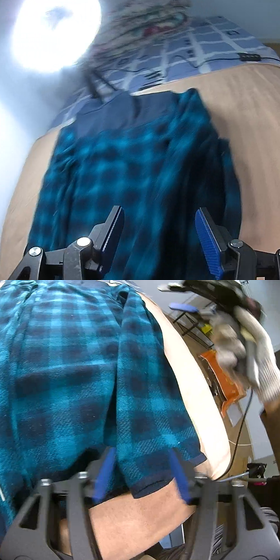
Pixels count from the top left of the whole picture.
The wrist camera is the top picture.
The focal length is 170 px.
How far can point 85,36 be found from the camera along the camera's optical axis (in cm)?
42.2

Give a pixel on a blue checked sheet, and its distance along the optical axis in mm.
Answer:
(212, 41), 599 mm

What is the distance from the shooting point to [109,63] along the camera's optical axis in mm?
947

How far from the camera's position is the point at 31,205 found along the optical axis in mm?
405

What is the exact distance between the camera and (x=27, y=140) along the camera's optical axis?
655mm

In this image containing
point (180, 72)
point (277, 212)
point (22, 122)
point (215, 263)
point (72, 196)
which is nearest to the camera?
point (215, 263)

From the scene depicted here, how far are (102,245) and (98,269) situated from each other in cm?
1.3

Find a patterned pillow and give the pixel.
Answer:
(153, 8)

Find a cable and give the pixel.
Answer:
[249,56]

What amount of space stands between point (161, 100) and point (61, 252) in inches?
14.47

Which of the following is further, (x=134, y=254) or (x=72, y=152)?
(x=72, y=152)

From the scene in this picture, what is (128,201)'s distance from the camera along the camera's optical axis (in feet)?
0.856

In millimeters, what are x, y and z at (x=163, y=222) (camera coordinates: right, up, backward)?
(23, -82, -157)

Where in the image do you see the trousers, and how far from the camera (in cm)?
(143, 172), 28.5 cm

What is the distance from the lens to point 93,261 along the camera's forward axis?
0.061 meters

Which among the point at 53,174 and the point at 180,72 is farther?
the point at 180,72

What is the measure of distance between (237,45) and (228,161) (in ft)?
1.815

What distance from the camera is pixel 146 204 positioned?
0.239 metres

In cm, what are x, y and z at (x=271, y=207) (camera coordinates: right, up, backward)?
(16.3, -8.0, -15.3)

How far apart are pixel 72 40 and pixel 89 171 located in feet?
1.296

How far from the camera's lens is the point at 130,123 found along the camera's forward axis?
1.287 ft

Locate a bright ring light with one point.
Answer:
(56,27)
